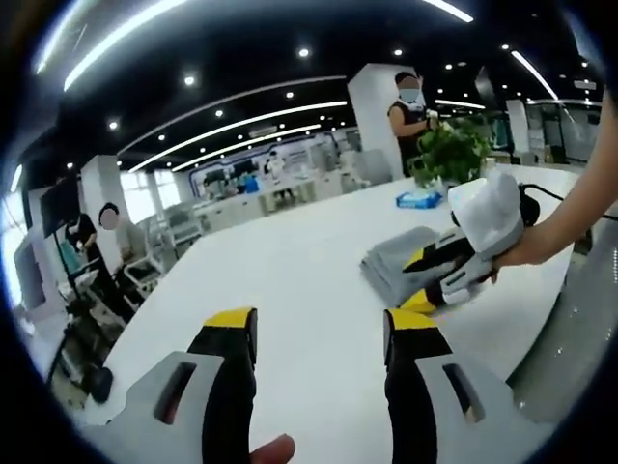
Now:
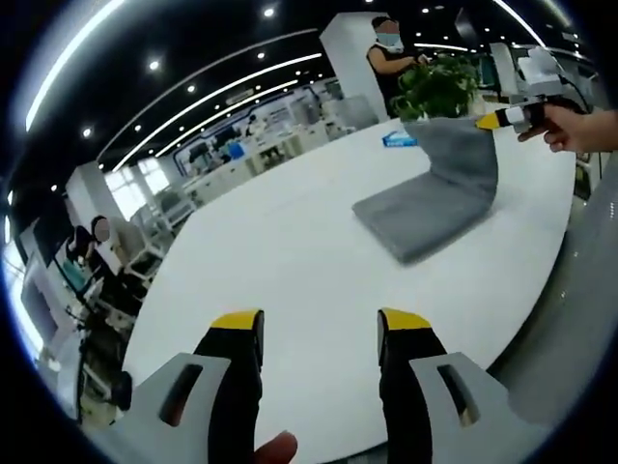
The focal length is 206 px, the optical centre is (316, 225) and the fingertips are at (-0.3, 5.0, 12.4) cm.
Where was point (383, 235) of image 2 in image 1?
[391, 284]
